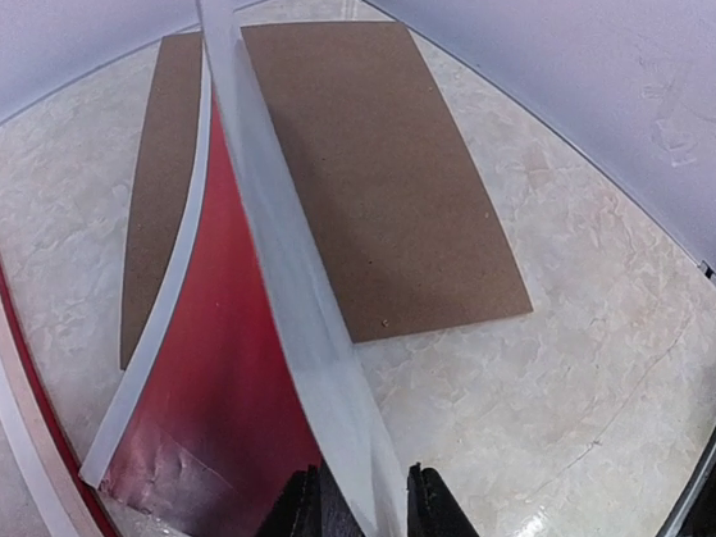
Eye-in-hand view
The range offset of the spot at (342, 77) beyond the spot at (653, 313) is 10.4 centimetres.
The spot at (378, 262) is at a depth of 33.9 centimetres.
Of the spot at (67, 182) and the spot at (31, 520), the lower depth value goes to the spot at (31, 520).
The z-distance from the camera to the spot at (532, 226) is 37.4 centimetres.
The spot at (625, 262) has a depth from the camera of 36.6 centimetres.
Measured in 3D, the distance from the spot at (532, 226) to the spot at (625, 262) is 9.9 centimetres.
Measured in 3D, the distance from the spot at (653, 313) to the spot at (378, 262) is 25.2 centimetres.
